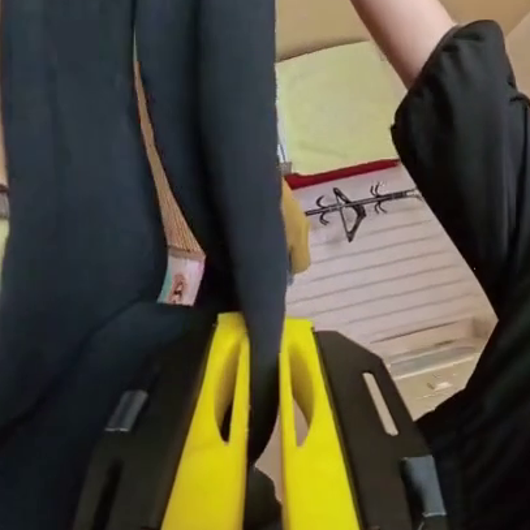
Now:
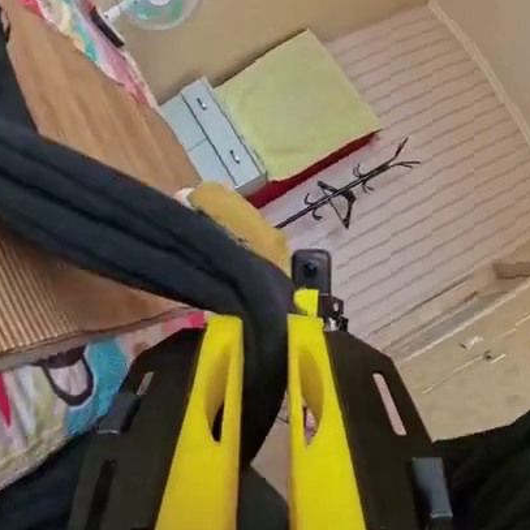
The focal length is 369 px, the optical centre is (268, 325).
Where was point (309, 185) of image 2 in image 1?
[325, 188]
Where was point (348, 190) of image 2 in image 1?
[360, 205]
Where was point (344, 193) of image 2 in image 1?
[356, 207]
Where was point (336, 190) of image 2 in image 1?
[349, 202]
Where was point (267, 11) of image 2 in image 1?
[345, 10]
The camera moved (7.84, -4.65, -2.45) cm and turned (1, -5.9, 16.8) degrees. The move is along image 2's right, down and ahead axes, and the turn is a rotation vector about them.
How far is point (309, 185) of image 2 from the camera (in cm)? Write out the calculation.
Same point in image 1: (325, 188)
Lens distortion: too large to triangulate
Estimated depth ≈ 244.7 cm
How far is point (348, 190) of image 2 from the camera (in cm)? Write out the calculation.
Same point in image 1: (360, 205)
Lens distortion: too large to triangulate
Estimated depth ≈ 240.6 cm
